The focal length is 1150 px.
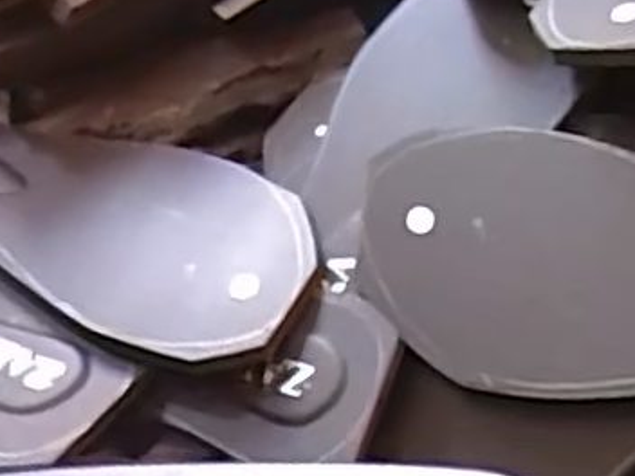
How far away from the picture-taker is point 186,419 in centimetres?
46.5

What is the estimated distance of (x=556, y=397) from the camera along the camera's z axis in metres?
0.422

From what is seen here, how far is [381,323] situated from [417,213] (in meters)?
0.047

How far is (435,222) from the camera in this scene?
0.462 metres

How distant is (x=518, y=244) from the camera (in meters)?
0.445

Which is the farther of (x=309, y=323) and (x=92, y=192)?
(x=92, y=192)

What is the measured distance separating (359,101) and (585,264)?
0.495ft

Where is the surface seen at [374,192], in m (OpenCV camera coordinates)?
(0.023, -0.019, 0.475)

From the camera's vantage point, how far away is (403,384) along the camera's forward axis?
450 millimetres

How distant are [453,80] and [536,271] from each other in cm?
11.9

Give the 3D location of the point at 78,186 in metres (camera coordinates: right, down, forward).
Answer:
(-0.107, -0.023, 0.535)

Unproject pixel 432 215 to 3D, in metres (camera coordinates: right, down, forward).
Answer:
(0.046, -0.009, 0.463)

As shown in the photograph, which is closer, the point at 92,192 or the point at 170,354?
the point at 170,354

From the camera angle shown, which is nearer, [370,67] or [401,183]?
[401,183]

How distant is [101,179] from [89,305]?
76 millimetres

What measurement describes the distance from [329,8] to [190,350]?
0.203m

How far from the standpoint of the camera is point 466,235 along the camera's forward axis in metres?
0.458

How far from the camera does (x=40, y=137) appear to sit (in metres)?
0.571

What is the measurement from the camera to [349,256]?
19.14 inches

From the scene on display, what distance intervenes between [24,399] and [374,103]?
0.655 feet

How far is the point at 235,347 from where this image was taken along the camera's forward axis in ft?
1.485
